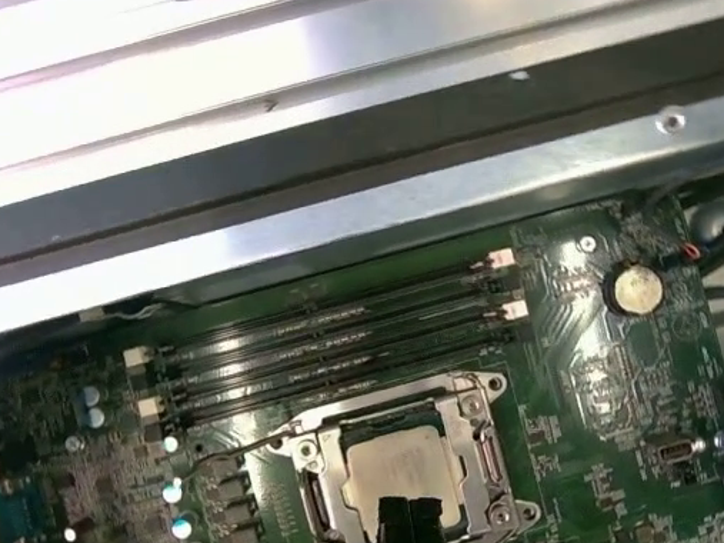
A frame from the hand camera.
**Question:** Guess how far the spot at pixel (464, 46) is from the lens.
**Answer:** Close to 0.268 metres.

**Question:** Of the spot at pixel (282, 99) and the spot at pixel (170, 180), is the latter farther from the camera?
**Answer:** no

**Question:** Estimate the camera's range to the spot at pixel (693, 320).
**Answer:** That's 0.233 metres.

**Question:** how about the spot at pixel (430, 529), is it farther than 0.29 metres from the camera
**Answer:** no

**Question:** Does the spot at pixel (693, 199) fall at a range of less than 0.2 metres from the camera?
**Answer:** no

